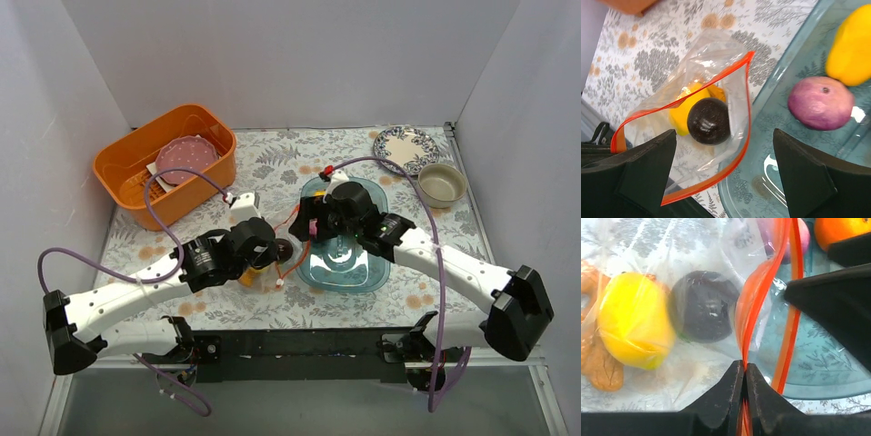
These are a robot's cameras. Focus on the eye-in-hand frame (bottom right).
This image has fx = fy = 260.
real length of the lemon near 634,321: 88 mm
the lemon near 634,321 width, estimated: 61 mm
